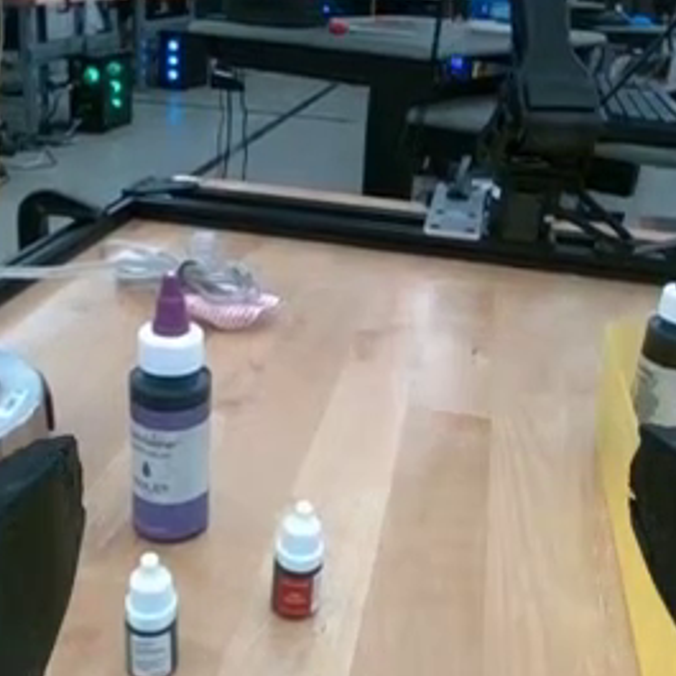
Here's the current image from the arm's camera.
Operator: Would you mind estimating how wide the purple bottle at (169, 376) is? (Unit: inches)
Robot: 1.2 inches
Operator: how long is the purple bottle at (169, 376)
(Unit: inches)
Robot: 4.5 inches
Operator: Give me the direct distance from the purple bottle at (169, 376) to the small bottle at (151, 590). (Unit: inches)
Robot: 3.3 inches
